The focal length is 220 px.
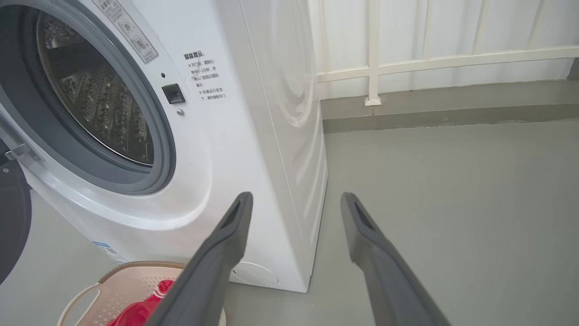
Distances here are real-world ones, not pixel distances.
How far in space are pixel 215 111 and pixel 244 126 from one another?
0.109 ft

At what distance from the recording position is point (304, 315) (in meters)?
0.42

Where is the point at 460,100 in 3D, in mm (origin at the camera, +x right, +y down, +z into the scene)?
(653, -243, 829)

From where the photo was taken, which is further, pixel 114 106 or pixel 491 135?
pixel 491 135

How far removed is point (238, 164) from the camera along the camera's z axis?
0.26 meters

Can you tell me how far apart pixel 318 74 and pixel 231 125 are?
75.7 cm

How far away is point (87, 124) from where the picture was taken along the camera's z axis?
1.400 feet

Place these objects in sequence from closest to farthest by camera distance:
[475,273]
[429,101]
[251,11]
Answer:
[251,11] → [475,273] → [429,101]

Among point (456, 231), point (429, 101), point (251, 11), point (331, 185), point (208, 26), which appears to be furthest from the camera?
point (429, 101)

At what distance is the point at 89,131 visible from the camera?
424 millimetres

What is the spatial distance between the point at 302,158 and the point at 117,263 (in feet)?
2.12

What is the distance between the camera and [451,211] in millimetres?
542

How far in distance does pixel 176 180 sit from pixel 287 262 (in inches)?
8.83

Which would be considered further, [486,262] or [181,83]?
[486,262]

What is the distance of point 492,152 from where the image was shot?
68.5 centimetres

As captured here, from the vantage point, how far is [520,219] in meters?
0.48

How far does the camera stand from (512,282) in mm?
389

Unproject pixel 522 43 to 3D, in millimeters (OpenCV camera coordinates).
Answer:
(828, -433, 737)

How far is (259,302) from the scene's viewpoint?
45.4cm

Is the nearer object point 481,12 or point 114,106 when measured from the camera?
point 114,106

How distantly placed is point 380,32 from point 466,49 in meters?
0.33

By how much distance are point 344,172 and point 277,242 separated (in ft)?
1.45

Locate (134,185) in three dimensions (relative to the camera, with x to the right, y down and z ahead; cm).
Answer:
(-27.1, 3.8, 37.1)
